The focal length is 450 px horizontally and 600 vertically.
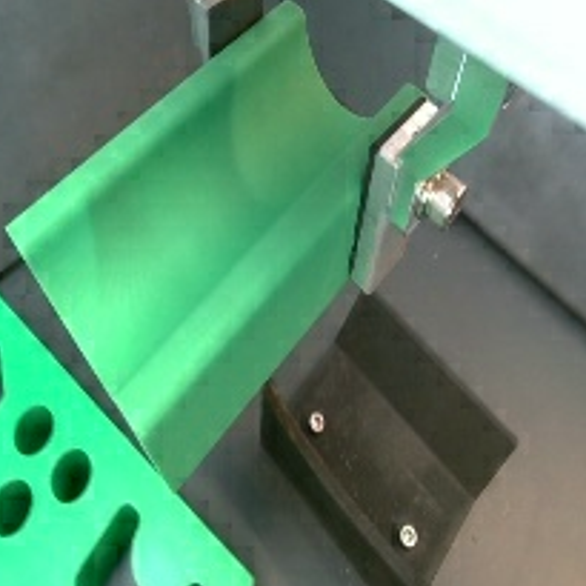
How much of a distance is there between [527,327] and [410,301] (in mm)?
91

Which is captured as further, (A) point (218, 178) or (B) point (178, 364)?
(A) point (218, 178)

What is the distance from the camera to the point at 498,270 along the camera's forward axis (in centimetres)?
37.5

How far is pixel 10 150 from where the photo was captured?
0.324 m

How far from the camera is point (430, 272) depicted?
36.9cm

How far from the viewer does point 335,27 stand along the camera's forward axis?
0.424 metres

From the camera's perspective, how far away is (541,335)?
0.354 meters

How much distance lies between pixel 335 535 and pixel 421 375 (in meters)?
0.095

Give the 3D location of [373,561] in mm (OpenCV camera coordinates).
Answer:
(43, 108, 244)

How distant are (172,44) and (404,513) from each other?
1.107 ft

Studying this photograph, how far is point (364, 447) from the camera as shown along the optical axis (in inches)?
11.89

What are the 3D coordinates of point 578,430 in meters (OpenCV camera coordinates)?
(0.201, 0.072, 0.326)

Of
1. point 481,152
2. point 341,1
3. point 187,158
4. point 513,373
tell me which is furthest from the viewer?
point 341,1

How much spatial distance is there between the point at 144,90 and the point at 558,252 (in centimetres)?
35.4

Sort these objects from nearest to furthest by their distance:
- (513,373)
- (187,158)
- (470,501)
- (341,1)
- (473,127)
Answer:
(473,127) < (187,158) < (470,501) < (513,373) < (341,1)

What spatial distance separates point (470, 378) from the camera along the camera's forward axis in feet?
1.098

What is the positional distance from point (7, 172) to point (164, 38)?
0.509 feet

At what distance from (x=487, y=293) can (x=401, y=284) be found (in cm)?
6.9

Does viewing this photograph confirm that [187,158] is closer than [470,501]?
Yes

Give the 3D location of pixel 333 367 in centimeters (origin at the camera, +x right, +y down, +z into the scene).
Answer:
(2.8, 4.0, 32.3)

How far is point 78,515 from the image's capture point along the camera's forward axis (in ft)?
0.758

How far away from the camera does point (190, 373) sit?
112mm

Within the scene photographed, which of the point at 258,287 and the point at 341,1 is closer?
the point at 258,287
